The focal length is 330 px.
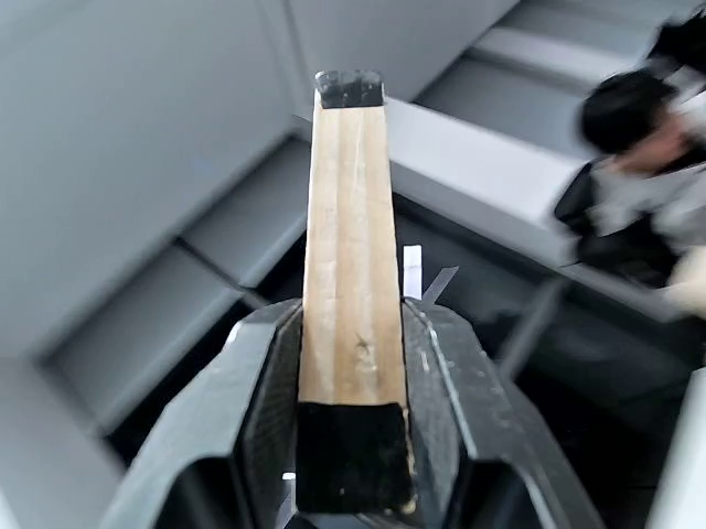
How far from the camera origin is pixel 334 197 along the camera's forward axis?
4.21 inches

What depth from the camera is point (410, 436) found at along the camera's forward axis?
7.7 centimetres

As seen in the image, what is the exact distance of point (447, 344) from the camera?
0.065 metres

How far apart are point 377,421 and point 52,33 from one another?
187.2cm

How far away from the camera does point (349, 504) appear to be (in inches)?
2.86

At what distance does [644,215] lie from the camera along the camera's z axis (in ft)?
2.940

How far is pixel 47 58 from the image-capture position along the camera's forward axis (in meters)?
1.241

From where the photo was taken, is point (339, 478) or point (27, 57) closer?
point (339, 478)

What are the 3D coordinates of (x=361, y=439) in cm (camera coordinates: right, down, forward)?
(0.2, 3.6, 7.7)

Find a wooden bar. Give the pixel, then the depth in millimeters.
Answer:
(349, 220), 104 millimeters

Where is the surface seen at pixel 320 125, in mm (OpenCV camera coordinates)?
(-11, -56, 119)

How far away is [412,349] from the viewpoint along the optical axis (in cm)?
8.0

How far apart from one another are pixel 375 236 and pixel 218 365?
0.059 metres

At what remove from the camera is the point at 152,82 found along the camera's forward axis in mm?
1553

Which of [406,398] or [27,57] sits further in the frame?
[27,57]

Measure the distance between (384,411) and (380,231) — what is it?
0.170ft

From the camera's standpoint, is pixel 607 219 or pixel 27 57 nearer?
pixel 607 219

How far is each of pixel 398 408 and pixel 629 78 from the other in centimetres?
105.0
